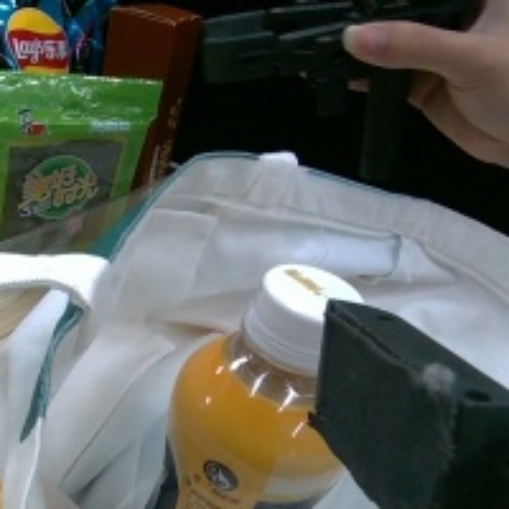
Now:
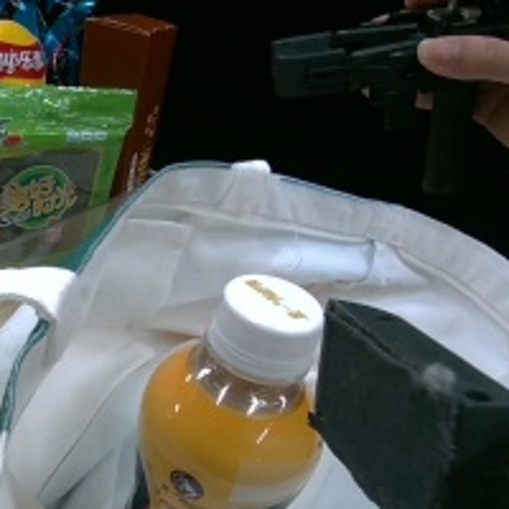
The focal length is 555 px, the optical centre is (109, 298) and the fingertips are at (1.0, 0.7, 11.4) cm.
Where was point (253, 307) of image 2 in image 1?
[294, 296]
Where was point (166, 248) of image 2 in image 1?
[191, 239]
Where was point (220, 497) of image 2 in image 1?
[254, 489]
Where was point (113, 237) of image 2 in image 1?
[143, 226]
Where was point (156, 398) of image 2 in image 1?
[188, 387]
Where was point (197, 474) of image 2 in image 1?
[231, 465]
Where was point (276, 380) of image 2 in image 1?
[312, 371]
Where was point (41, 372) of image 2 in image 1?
[72, 360]
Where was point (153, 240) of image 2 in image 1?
[178, 231]
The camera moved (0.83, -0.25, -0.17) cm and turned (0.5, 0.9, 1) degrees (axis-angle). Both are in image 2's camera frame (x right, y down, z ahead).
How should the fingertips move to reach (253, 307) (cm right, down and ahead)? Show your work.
Same point in image 1: (294, 296)
Lens distortion: small
Without the rotation = (294, 296) rotated by (-0.5, -0.9, -1) degrees = (284, 298)
Shift in x = 284 − 253 = 31 px
Pixels from centre = 284 − 109 = 175 px
Depth = (focal length × move right − pixels from centre × move ahead) / shift = (555 × 0.83 − 175 × (-0.17)) / 31 = (460.65 − (-29.75)) / 31 = 490.4 / 31 = 15.8 cm
Right of the camera = (x − centre x) × depth / focal length = (253 − 109) × 15.8 / 555 = 4.1 cm
Down from the camera = (y − centre y) × depth / focal length = (307 − 298) × 15.8 / 555 = 0.3 cm
Offset = (right, down, depth) − fingertips = (4.1, 0.3, 15.8) − (1.0, 0.7, 11.4) = (3.1, -0.4, 4.4) cm
Is that point where the fingertips would close? no
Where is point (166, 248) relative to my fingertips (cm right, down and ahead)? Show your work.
Same point in image 1: (191, 239)
Lens distortion: small
Without the rotation = (191, 239) rotated by (-0.5, -0.9, -1) degrees = (181, 243)
Shift in x = 181 − 166 = 15 px
Pixels from centre = 181 − 109 = 72 px
Depth = (focal length × move right − pixels from centre × move ahead) / shift = (555 × 0.83 − 72 × (-0.17)) / 15 = (460.65 − (-12.24)) / 15 = 472.89 / 15 = 31.5 cm
Right of the camera = (x − centre x) × depth / focal length = (166 − 109) × 31.5 / 555 = 3.2 cm
Down from the camera = (y − centre y) × depth / focal length = (248 − 298) × 31.5 / 555 = -2.8 cm
Offset = (right, down, depth) − fingertips = (3.2, -2.8, 31.5) − (1.0, 0.7, 11.4) = (2.2, -3.5, 20.1) cm
Is that point where the fingertips would close? no
